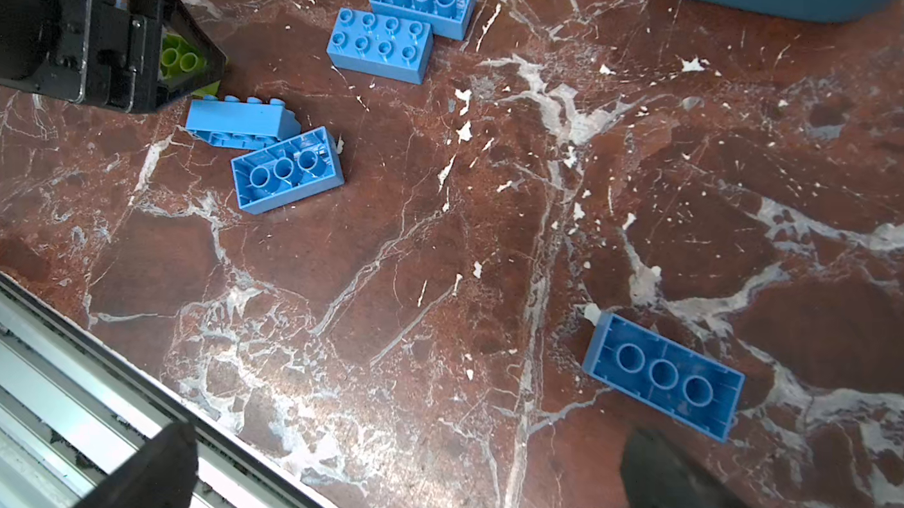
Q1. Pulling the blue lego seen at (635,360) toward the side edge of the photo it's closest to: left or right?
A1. right

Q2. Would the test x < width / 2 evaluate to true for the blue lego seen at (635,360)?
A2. no

